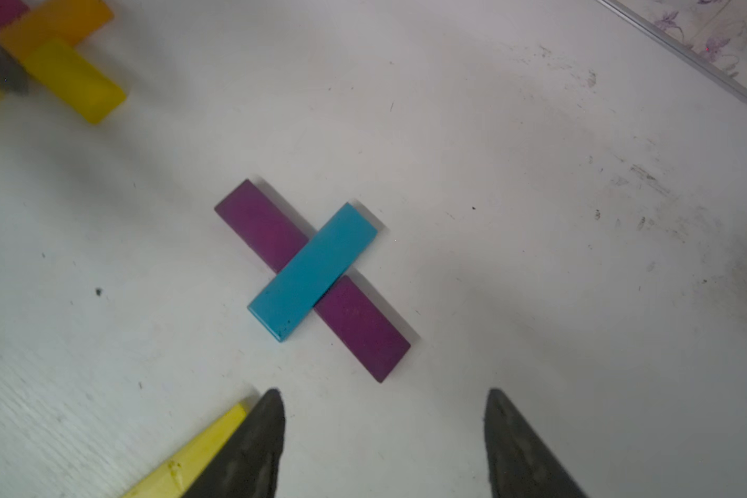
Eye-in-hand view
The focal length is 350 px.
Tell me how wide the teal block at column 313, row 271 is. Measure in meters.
0.030

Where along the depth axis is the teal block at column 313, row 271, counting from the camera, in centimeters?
22.9

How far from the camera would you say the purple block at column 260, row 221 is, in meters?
0.236

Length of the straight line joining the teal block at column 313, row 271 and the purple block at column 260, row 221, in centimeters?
4.8

